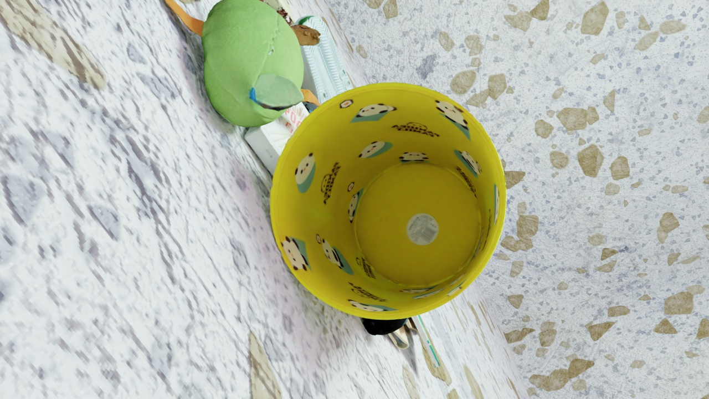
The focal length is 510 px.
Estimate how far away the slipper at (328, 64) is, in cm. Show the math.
Edge pixels: (299, 19), (331, 98)
Physical size across the line of sight ≈ 15.0 cm
Apparent size = √((331 - 299)² + (98 - 19)²) = 85 px
Distance = focal length × physical size / apparent size = 510 × 15.0 / 85 = 90.0 cm
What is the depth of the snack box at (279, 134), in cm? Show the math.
Edge pixels: (302, 103), (264, 166)
Physical size across the line of sight ≈ 9.2 cm
Apparent size = √((302 - 264)² + (166 - 103)²) = 74 px
Distance = focal length × physical size / apparent size = 510 × 9.2 / 74 = 63.4 cm
